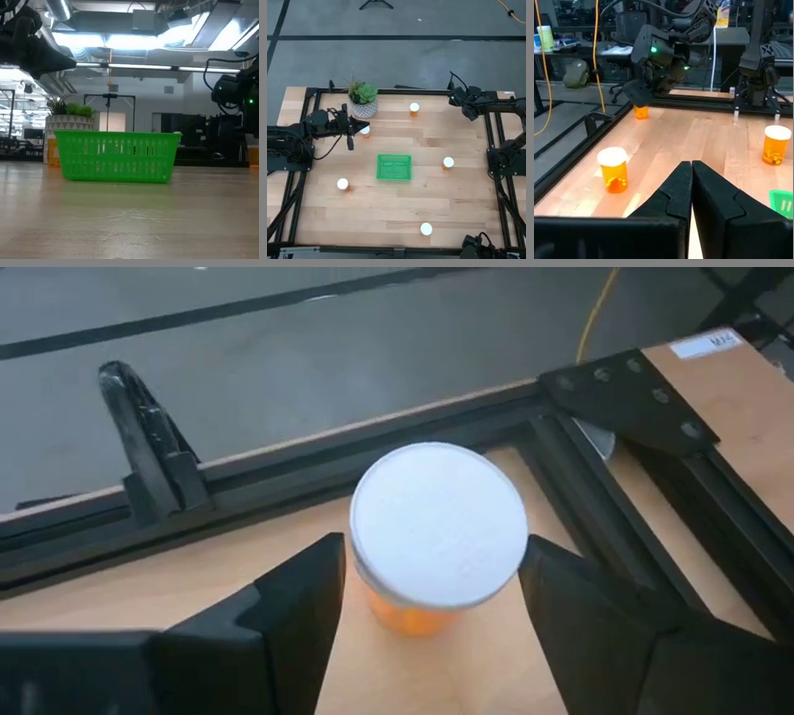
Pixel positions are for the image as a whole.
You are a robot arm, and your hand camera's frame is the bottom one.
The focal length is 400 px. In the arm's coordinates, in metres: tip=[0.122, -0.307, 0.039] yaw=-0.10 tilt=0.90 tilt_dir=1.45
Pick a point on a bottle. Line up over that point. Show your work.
Bottle: at (435, 536)
Where the gripper would land: (434, 558)
Offset right in the image ≈ -0.002 m
Offset up in the image ≈ -0.001 m
Image right, in the arm's axes = (cos(yaw), sin(yaw)) = (cos(-0.10), sin(-0.10)) = (0.995, -0.100)
Image up, in the arm's axes = (-sin(yaw), cos(yaw)) = (0.100, 0.995)
Move = offset right · image right + offset up · image up = -0.002 · (0.995, -0.100) + (-0.001) · (0.100, 0.995) = (-0.002, -0.001) m
Goal = tip + move = (0.122, -0.307) + (-0.002, -0.001) = (0.120, -0.308) m
Distance to move = √((-0.002)² + (-0.001)²) = 0.002 m
Lined up already (within 0.02 m)? 0.002 < 0.02, so yes
